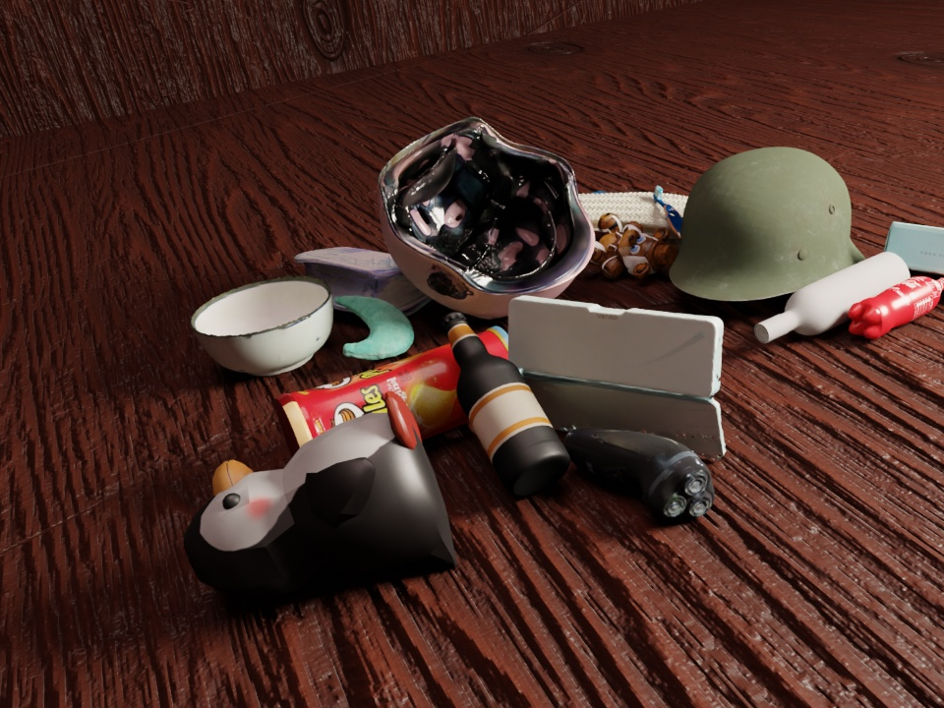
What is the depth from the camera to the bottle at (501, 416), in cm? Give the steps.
Edges: (446, 317), (548, 488)
Real span parallel to the image plane ≈ 17.2 cm
Apparent span = sqrt((548 - 446)^2 + (488 - 317)^2) = 199 px
Focal length ≈ 900 px
Distance = focal length * real span / apparent span = 900 * 17.2 / 199 = 77.8 cm
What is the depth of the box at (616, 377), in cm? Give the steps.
Edges: (509, 359), (719, 382)
Real span parallel to the image plane ≈ 18.3 cm
Apparent span = sqrt((719 - 509)^2 + (382 - 359)^2) = 211 px
Distance = focal length * real span / apparent span = 900 * 18.3 / 211 = 78.1 cm
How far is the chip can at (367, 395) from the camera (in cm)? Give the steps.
Edges: (283, 428), (507, 355)
Real span parallel to the image plane ≈ 21.8 cm
Apparent span = sqrt((507 - 283)^2 + (428 - 355)^2) = 236 px
Distance = focal length * real span / apparent span = 900 * 21.8 / 236 = 83.1 cm
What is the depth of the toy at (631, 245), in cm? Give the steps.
Edges: (595, 247), (678, 247)
Real span parallel to the image plane ≈ 10.3 cm
Apparent span = 678 - 595 = 83 px
Distance = focal length * real span / apparent span = 900 * 10.3 / 83 = 111.7 cm
